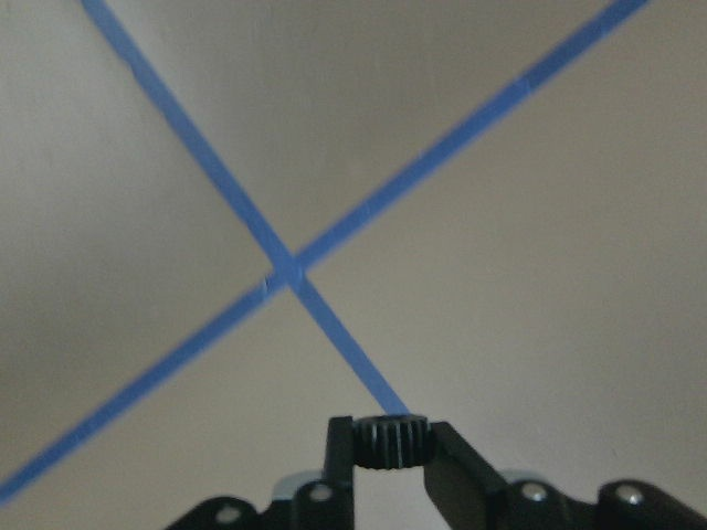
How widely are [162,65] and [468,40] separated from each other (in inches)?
5.51

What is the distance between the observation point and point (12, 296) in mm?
256

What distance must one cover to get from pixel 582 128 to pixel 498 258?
0.069m

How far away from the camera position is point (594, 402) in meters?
0.251

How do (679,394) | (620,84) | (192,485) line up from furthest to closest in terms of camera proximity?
(192,485), (679,394), (620,84)

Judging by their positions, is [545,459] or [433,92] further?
[545,459]

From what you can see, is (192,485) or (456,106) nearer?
(456,106)

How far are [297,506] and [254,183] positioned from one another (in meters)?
0.164

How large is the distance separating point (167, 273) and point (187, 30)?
0.113m

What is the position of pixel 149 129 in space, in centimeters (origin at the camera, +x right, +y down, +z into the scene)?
(-9.6, -6.4, 24.1)

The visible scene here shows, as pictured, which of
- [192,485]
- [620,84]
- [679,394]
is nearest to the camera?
[620,84]

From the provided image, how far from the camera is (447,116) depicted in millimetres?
233

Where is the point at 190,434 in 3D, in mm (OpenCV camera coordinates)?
(-85, 86, 264)

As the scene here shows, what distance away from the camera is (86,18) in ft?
0.769

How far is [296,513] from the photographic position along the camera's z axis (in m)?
0.108

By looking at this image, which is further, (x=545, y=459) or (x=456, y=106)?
(x=545, y=459)

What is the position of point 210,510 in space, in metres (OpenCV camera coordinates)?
(-0.030, 0.050, 0.106)

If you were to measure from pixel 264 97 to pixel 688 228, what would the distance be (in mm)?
204

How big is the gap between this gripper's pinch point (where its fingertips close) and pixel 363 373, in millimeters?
95

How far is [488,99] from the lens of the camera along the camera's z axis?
0.231 metres

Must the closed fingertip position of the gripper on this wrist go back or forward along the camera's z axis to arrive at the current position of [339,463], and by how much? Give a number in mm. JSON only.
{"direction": "back", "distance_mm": 31}

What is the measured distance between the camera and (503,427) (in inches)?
10.05

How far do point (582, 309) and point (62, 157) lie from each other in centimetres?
25.9

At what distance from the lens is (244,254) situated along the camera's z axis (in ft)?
0.814

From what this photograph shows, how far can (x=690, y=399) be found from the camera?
24.8cm

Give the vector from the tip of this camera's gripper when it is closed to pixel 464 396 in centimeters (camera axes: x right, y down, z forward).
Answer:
(4.2, 0.7, 9.3)

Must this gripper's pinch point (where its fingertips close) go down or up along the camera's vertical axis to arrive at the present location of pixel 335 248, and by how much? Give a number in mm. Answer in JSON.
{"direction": "up", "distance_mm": 66}
